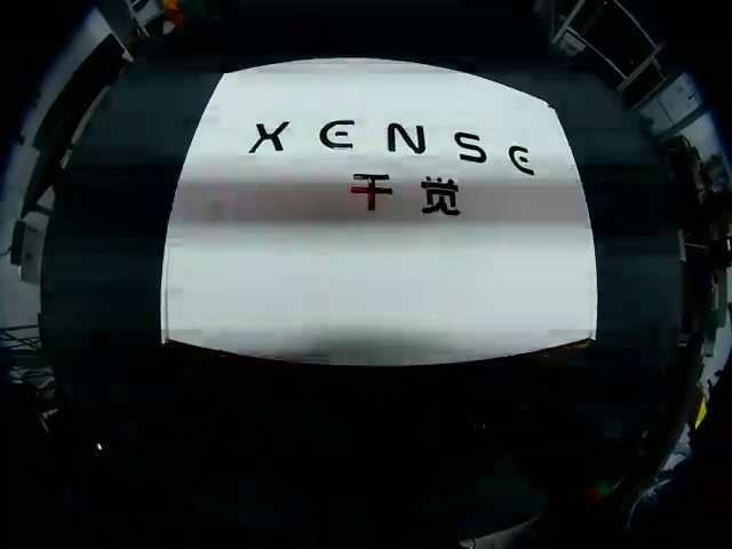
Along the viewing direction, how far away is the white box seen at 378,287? around 10.0 centimeters
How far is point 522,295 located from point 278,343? around 11.5 centimeters
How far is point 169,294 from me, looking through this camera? around 9.4 centimeters
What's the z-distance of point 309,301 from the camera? around 9.7 centimeters
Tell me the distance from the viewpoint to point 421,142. around 11.6 centimeters
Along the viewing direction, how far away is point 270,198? around 10.6 centimeters
